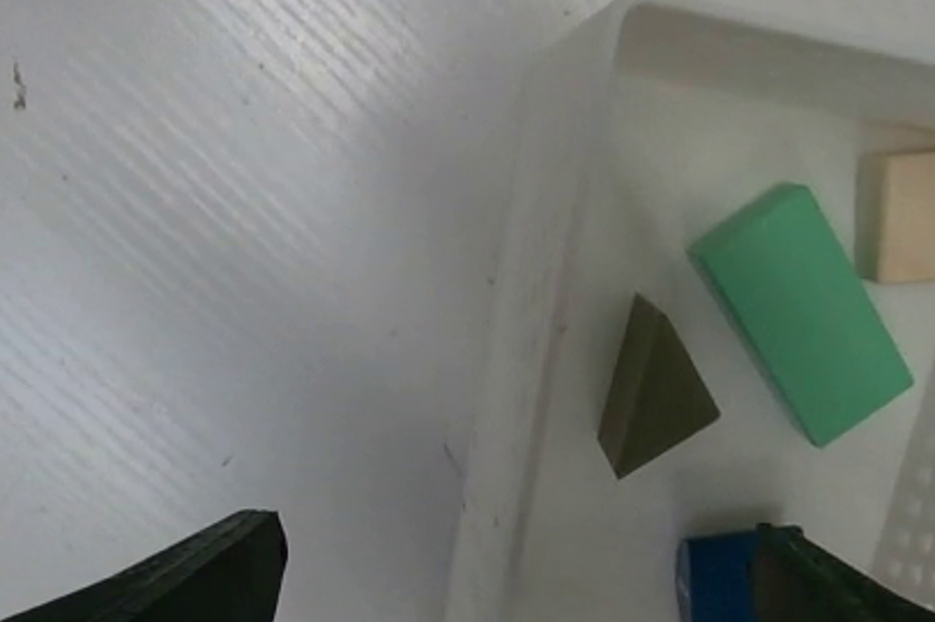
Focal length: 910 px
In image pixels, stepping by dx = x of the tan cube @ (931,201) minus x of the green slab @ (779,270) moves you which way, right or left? Right.
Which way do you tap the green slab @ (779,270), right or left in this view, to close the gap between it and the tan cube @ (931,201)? Right.
